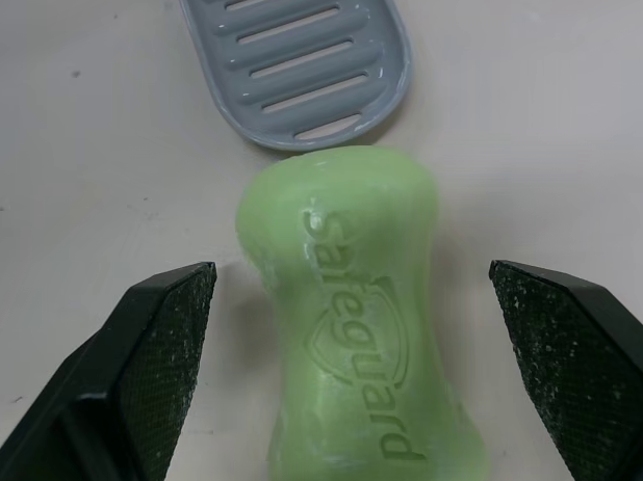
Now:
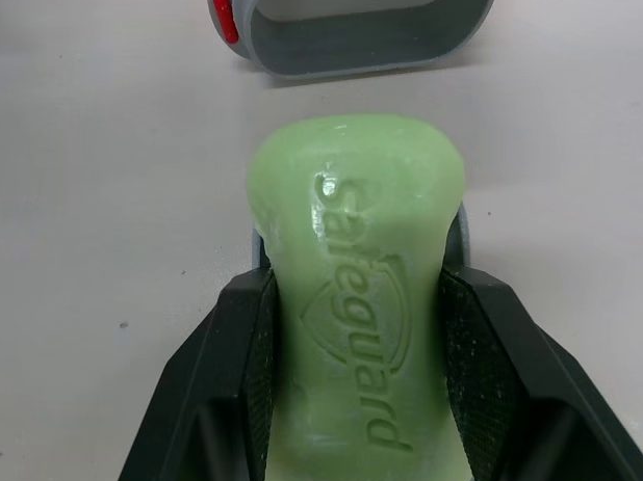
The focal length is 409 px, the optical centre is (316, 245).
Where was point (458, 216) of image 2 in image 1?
moved
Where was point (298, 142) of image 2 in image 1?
moved
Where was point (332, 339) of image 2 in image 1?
moved
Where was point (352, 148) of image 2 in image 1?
moved
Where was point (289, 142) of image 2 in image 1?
moved
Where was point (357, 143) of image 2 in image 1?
moved
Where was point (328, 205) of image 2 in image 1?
moved
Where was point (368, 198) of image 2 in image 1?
moved
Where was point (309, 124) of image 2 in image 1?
moved
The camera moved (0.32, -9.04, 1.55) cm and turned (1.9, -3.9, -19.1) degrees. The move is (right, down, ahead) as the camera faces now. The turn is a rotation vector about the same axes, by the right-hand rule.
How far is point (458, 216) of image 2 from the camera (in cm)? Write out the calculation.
Same point in image 1: it moved, so can't triangulate
Depth by eye ≈ 9.7 cm
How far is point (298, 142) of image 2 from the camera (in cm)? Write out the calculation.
Same point in image 1: it moved, so can't triangulate
Depth by eye ≈ 8.5 cm
